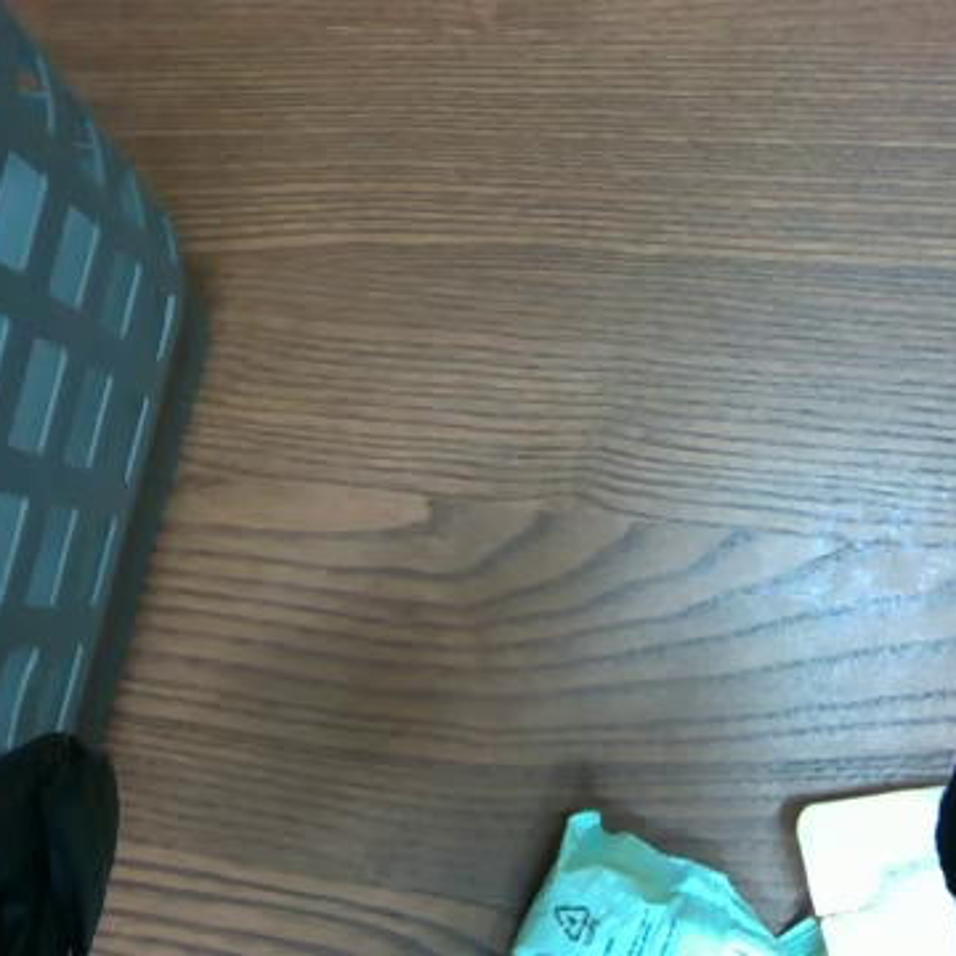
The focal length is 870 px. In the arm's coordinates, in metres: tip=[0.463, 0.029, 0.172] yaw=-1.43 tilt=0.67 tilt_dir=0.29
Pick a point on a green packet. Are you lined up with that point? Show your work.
Green packet: at (633, 901)
Going straight down, the gripper lands at: (583, 702)
Offset right in the picture ≈ 0.014 m
Offset up in the picture ≈ -0.051 m
Picture right, in the arm's axes = (cos(yaw), sin(yaw)) = (cos(-1.43), sin(-1.43)) = (0.140, -0.990)
Picture up, in the arm's axes = (-sin(yaw), cos(yaw)) = (0.990, 0.140)
Move = offset right × picture right + offset up × picture up = 0.014 × (0.140, -0.990) + (-0.051) × (0.990, 0.140) = (-0.049, -0.021) m
Target = tip + move = (0.463, 0.029) + (-0.049, -0.021) = (0.414, 0.008) m
Distance to move = √((-0.049)² + (-0.021)²) = 0.053 m
Lined up (within 0.02 m)? 0.053 ≥ 0.02, so no
